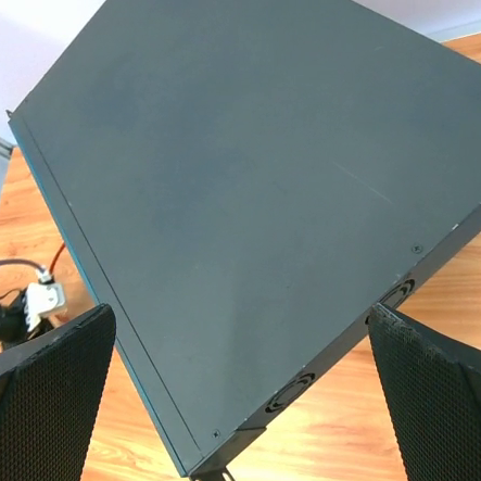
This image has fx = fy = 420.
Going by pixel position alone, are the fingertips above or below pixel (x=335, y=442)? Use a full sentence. The fingertips appear above pixel (x=335, y=442) in the image.
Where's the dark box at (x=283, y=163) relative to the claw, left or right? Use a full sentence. Relative to the end effector, the dark box at (x=283, y=163) falls on the right.
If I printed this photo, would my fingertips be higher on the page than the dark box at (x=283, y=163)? No.
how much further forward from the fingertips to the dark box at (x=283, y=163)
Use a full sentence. Measured along the approach axis, the fingertips are short of the dark box at (x=283, y=163) by 14.7 cm.
